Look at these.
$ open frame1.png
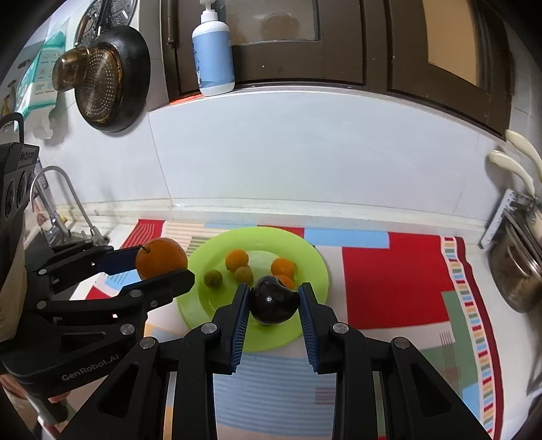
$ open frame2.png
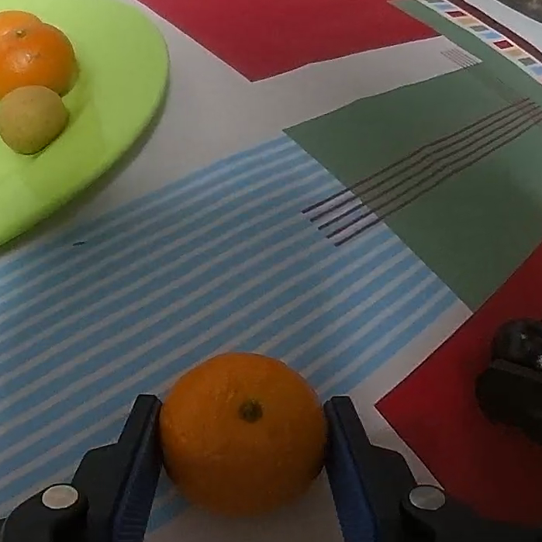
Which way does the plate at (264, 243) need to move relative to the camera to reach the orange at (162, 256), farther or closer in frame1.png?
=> Closer.
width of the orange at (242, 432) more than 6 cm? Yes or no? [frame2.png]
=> No.
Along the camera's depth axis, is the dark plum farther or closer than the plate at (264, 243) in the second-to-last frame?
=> Closer.
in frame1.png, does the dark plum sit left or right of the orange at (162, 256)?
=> Right.
